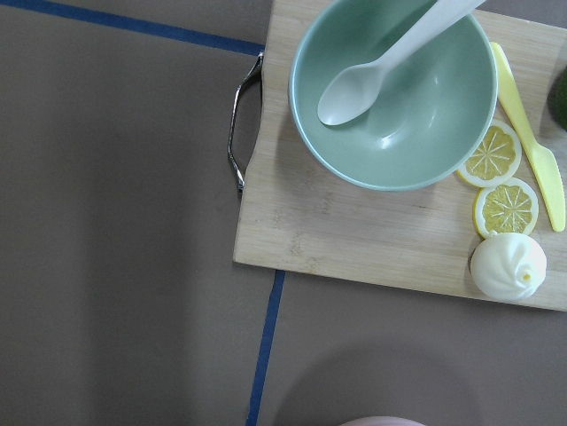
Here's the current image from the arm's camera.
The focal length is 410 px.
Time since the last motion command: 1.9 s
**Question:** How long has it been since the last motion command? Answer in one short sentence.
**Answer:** It has been 1.9 s since the last motion command.

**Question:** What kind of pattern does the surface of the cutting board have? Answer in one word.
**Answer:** Woodgrain

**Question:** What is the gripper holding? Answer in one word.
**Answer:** Nothing

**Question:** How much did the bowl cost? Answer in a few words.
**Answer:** Can't tell from the photo

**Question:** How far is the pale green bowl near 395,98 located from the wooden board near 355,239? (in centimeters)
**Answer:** approx. 11.9 centimetres

